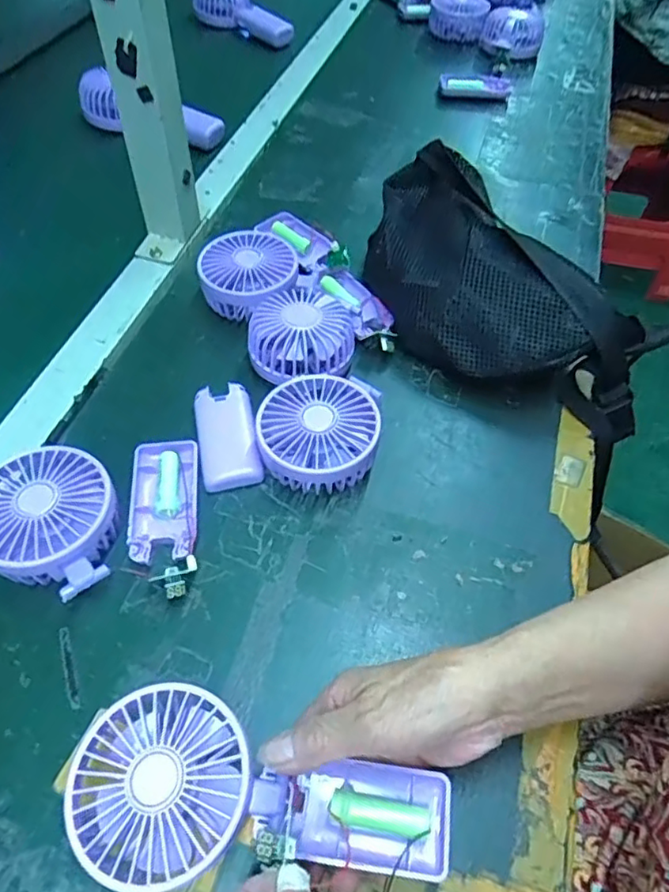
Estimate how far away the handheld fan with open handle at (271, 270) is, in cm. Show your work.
Endpoints: (207, 305), (313, 228)
Physical size: about 12.1 cm
Apparent size = sqrt((313 - 207)^2 + (305 - 228)^2) = 131 px
Focal length: about 580 px
Distance from the camera = focal length * physical size / apparent size = 580 * 12.1 / 131 = 53.6 cm
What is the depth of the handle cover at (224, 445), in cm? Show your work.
Endpoints: (208, 387), (228, 490)
Physical size: about 7.9 cm
Apparent size = sqrt((228 - 208)^2 + (490 - 387)^2) = 105 px
Distance from the camera = focal length * physical size / apparent size = 580 * 7.9 / 105 = 43.6 cm
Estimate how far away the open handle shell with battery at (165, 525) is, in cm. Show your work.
Endpoints: (171, 441), (169, 600)
Physical size: about 10.8 cm
Apparent size = sqrt((171 - 169)^2 + (600 - 441)^2) = 159 px
Distance from the camera = focal length * physical size / apparent size = 580 * 10.8 / 159 = 39.4 cm
